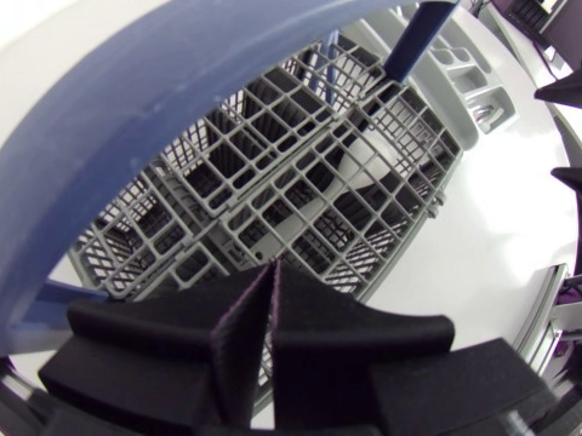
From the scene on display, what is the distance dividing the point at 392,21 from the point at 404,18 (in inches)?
4.33

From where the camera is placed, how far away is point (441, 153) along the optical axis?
0.158 metres

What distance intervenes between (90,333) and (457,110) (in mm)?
415

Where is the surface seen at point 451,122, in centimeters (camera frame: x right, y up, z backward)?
(22.8, 13.0, -32.3)

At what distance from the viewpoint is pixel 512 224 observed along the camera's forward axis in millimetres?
316

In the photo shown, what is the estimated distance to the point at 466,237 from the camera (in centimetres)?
28.8

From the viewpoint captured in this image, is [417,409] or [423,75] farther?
[423,75]

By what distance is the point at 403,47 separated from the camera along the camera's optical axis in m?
0.127

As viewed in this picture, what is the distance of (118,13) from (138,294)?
1.450ft

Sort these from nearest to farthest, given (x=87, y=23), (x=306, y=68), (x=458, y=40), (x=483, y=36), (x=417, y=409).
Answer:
(x=417, y=409) < (x=306, y=68) < (x=87, y=23) < (x=458, y=40) < (x=483, y=36)

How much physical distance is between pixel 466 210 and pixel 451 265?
0.259ft

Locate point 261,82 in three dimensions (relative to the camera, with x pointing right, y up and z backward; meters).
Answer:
(-0.018, 0.080, -0.148)

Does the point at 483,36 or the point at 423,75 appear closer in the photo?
the point at 423,75

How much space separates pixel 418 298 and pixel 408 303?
1.5cm

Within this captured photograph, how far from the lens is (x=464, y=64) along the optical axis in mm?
320

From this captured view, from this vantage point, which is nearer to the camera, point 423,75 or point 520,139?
point 423,75

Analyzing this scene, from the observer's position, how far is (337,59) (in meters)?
0.153

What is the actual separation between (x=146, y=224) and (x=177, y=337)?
0.205m

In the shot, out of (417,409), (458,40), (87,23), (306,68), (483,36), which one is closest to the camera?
(417,409)

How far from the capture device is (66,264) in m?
0.194

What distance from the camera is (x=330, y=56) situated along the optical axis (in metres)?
0.156

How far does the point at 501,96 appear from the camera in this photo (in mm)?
364

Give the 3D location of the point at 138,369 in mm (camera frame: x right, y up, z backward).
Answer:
(-25, -26, -36)
